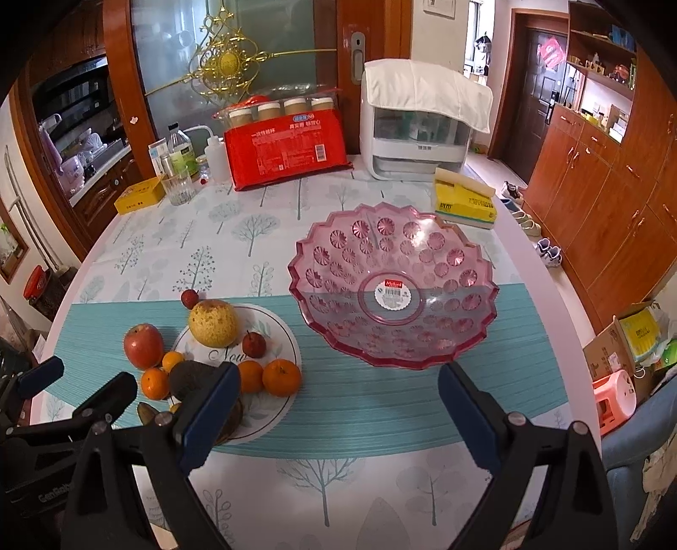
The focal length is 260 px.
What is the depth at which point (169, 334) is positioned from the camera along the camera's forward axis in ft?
1.101

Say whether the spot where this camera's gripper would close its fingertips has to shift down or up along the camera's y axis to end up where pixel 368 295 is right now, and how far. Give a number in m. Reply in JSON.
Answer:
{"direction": "up", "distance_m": 0.031}

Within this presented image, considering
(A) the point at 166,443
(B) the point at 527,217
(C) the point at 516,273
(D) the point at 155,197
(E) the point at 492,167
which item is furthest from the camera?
(E) the point at 492,167

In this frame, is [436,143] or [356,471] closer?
[356,471]

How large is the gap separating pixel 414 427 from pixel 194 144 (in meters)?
0.834

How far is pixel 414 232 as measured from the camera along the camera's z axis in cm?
39.8

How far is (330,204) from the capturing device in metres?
0.516

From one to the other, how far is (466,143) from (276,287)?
532mm

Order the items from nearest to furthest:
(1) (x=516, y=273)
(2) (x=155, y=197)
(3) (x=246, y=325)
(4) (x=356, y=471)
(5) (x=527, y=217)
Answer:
(4) (x=356, y=471)
(3) (x=246, y=325)
(1) (x=516, y=273)
(2) (x=155, y=197)
(5) (x=527, y=217)

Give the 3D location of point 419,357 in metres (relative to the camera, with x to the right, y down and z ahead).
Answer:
(0.083, 0.069, 0.253)

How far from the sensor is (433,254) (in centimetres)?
38.7

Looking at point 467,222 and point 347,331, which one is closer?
point 347,331

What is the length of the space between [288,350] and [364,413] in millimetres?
125

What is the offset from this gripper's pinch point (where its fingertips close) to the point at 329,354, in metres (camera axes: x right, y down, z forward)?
(-0.013, 0.044, 0.192)

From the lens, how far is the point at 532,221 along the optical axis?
1.579 meters

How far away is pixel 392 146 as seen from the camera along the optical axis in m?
0.487

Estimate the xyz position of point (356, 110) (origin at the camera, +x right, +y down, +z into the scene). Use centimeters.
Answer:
(4.5, -49.2, 57.7)

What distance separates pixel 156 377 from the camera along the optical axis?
261 mm

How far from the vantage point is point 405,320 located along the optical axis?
1.138ft

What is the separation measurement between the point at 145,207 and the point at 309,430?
74.0 centimetres

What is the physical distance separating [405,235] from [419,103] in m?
0.287

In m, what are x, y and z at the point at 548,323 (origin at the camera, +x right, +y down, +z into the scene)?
(0.357, 0.054, 0.332)

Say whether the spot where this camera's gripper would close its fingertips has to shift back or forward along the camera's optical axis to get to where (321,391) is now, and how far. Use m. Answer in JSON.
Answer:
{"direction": "forward", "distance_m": 0.163}

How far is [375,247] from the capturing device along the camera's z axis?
40.6 centimetres

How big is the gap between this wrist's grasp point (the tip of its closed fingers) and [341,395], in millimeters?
182

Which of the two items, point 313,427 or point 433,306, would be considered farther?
point 433,306

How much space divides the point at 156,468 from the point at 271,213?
1.688 ft
